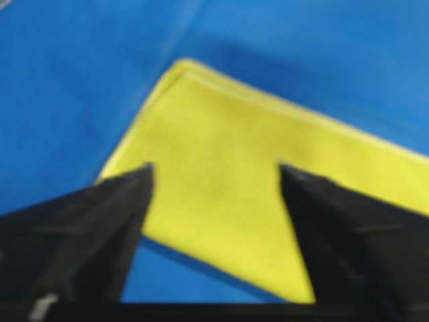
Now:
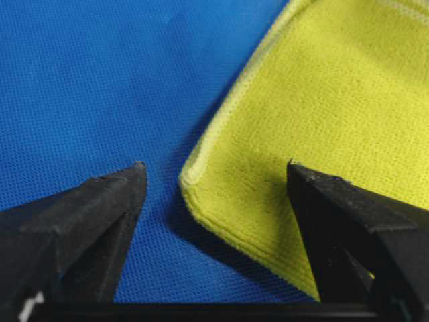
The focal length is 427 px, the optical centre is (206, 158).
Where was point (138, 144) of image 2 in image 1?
[64, 181]
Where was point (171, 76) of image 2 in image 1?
[82, 142]
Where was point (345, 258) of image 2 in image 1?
on the gripper
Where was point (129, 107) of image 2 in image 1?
[57, 162]
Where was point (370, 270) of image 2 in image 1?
on the gripper
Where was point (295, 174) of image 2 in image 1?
on the gripper
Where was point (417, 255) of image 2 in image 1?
on the gripper
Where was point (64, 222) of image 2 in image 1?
on the gripper
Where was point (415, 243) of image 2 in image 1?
on the gripper
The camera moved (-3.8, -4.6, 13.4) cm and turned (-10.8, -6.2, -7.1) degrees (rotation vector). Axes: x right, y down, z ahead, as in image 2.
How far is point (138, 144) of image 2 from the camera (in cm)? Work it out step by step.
Same point in image 1: (64, 181)
Lens distortion: small
Corrected for the turn = (64, 181) rotated by (10.8, 6.2, 7.1) degrees = (116, 86)
Disparity in y = 86 − 144 = -58 px
Pixels from centre = 86 − 158 = -72 px
Depth = (focal length × move down − pixels from centre × move ahead) ÷ disparity = (427 × (-4.6) − (-72) × 13.4) ÷ (-58) = (-1964.2 − (-964.8)) ÷ (-58) = -999.4 ÷ (-58) = 17.2 cm
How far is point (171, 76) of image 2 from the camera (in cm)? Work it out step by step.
Same point in image 1: (82, 142)
Lens distortion: small
Corrected for the turn = (82, 142) rotated by (10.8, 6.2, 7.1) degrees = (136, 49)
Disparity in x = 136 − 171 = -35 px
Pixels from centre = 136 − 206 = -70 px
Depth = (focal length × move right − pixels from centre × move ahead) ÷ disparity = (427 × (-3.8) − (-70) × 13.4) ÷ (-35) = (-1622.6 − (-938)) ÷ (-35) = -684.6 ÷ (-35) = 19.6 cm
